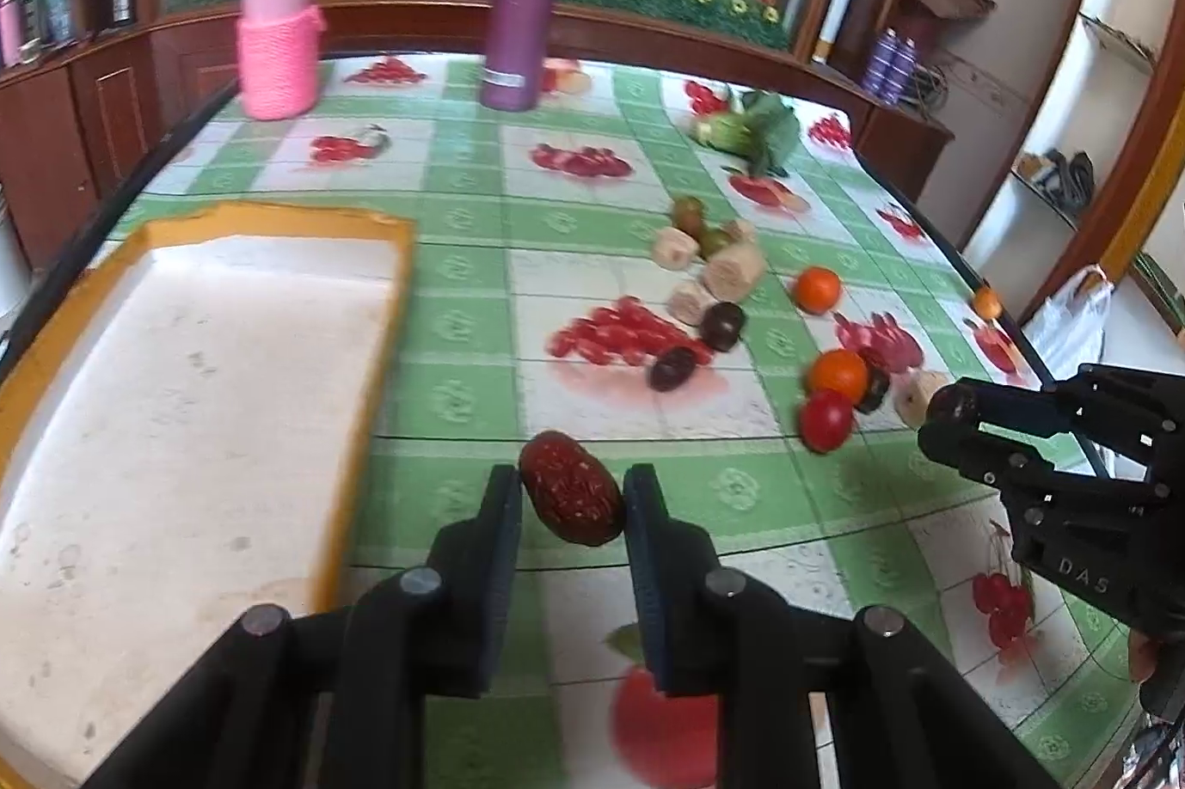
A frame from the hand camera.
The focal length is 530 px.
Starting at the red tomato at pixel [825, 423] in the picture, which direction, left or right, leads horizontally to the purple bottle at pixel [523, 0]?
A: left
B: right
A
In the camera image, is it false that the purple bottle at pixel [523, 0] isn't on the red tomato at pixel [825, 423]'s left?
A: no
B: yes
B
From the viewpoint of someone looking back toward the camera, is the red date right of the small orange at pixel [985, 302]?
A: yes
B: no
A
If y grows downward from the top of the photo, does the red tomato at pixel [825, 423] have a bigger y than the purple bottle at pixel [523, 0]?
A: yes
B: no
A
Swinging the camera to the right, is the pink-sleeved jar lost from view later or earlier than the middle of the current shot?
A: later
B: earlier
B
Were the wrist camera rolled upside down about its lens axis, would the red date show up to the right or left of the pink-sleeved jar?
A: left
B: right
A
